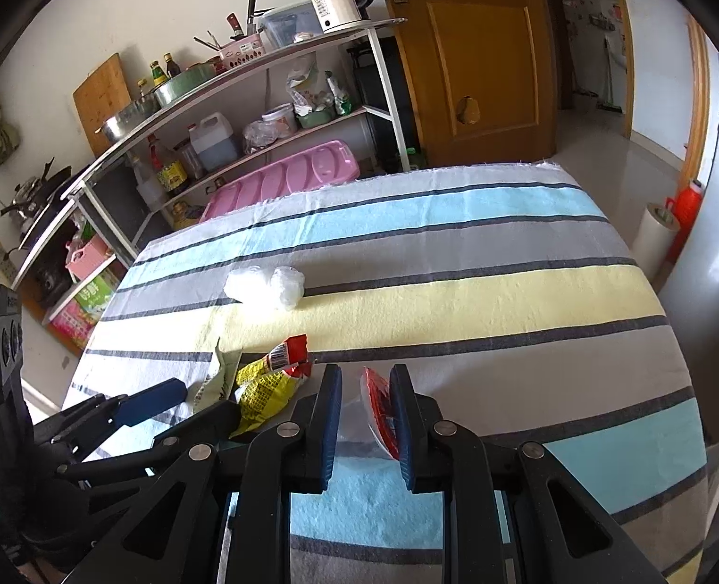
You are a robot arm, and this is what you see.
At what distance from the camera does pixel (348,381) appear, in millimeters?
Approximately 148 mm.
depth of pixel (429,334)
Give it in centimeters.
Roughly 15.4 cm from the viewpoint.
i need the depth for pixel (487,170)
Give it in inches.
The depth is 9.7 in.
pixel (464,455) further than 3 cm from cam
yes
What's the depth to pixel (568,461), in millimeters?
Somewhere near 87 mm.
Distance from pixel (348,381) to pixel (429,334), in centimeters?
5.0 cm
